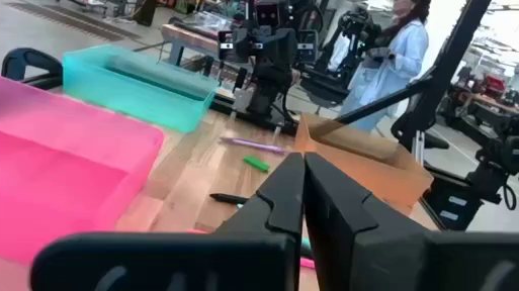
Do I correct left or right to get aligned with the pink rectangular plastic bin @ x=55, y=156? The pink rectangular plastic bin @ x=55, y=156? left.
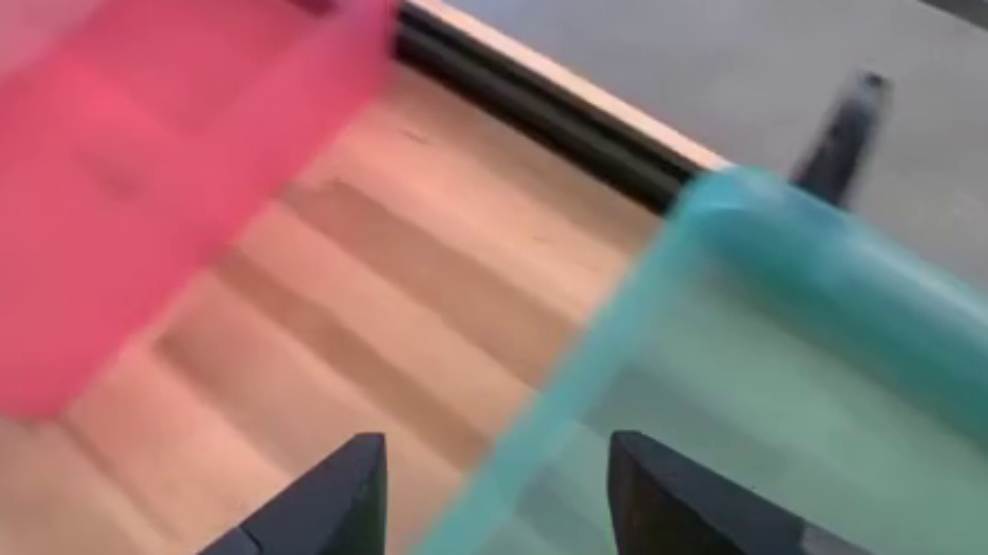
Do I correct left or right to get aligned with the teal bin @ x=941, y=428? The teal bin @ x=941, y=428? right.
